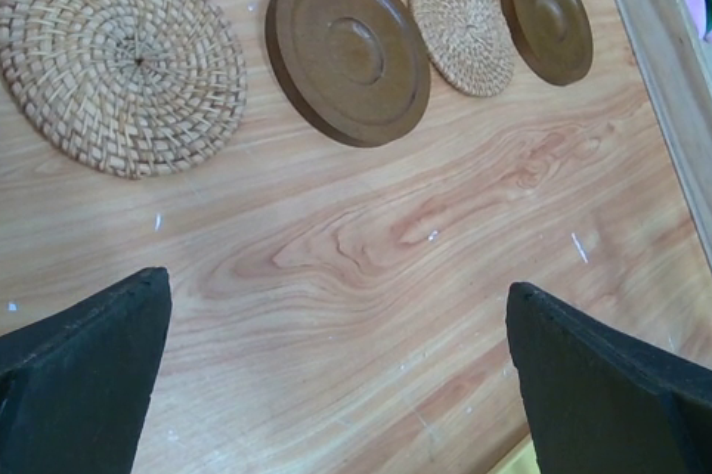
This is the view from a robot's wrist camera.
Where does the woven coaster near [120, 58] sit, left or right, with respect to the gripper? Left
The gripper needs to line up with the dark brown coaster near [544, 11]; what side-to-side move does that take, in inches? Right by 6.3 inches
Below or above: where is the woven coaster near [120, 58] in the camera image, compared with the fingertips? Above
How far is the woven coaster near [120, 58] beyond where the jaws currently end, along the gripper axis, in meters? 0.126 meters
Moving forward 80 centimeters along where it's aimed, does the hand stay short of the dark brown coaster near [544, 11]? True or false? False
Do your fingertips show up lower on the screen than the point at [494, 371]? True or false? False
